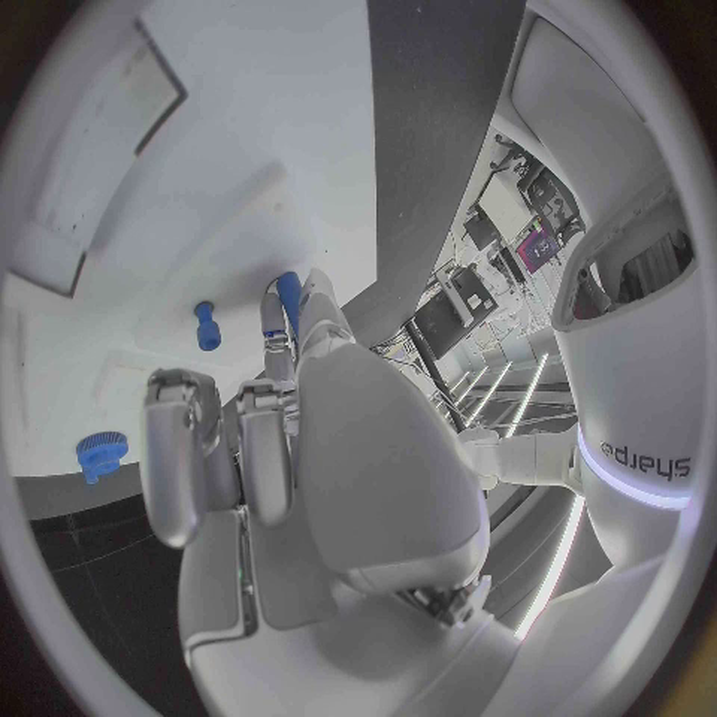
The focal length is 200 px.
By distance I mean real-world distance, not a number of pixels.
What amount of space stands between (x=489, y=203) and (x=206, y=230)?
2.612 m

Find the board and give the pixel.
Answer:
(224, 136)

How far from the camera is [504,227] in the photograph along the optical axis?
5.560 feet

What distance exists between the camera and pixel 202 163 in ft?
0.156

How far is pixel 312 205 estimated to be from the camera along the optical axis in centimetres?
9.8

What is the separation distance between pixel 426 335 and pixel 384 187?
1.360m

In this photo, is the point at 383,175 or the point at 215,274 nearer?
the point at 215,274

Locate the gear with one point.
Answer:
[102,454]

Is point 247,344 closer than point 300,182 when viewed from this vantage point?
No

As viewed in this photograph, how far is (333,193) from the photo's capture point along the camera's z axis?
10.0cm

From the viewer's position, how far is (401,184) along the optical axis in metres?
0.127

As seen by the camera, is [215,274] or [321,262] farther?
[321,262]

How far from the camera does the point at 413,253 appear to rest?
240mm

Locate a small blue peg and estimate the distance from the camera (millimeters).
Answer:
(292, 289), 122 millimeters

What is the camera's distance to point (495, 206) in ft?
5.396

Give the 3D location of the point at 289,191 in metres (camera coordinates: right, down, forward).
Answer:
(-0.031, -0.065, 0.083)

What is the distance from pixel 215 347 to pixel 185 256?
4.3 centimetres

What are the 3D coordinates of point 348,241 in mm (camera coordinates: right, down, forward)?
(-3, -72, 145)

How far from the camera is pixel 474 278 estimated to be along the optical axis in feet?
4.278

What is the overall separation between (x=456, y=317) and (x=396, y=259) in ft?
4.083
